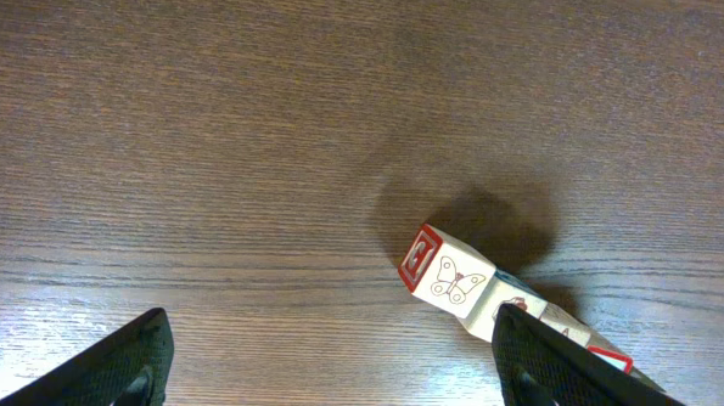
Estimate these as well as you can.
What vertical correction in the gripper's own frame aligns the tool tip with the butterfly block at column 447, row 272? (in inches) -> down by 1.7
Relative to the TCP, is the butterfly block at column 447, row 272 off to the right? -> Yes
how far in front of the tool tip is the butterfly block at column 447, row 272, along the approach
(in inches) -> 3.0
